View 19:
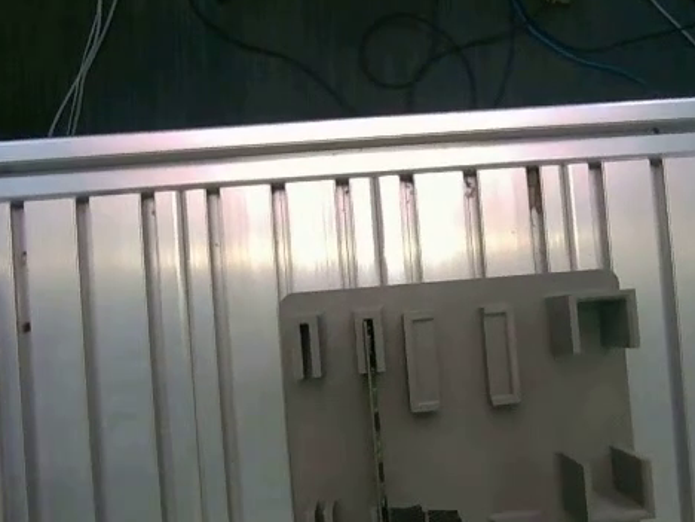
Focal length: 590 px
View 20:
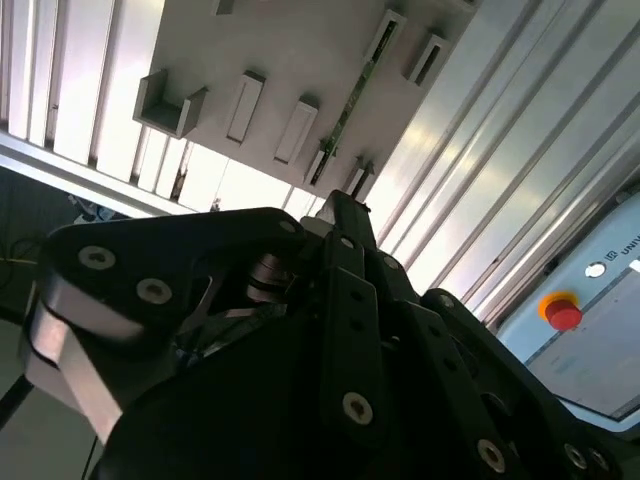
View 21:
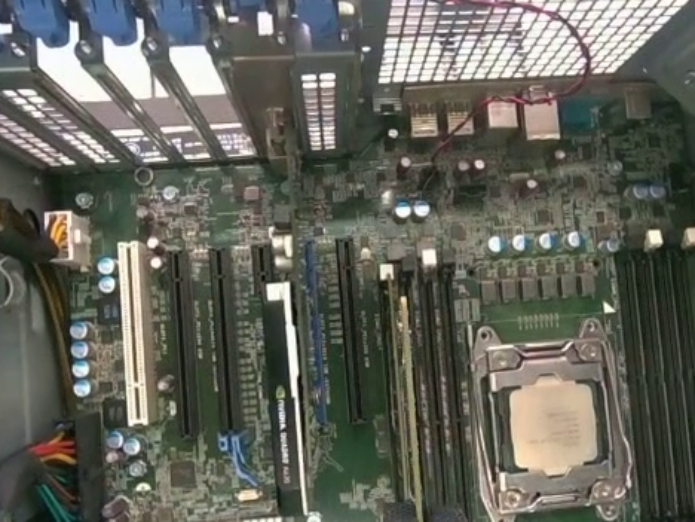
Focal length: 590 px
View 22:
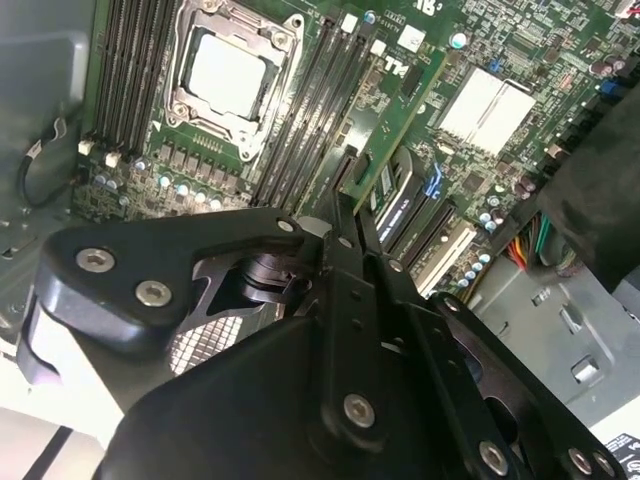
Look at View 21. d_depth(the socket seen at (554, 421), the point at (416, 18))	7 centimeters.
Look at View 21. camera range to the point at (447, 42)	23 centimeters.
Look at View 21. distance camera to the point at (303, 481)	22 centimeters.
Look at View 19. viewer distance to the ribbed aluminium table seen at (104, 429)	36 centimeters.
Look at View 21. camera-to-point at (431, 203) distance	30 centimeters.
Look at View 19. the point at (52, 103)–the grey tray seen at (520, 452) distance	123 centimeters.
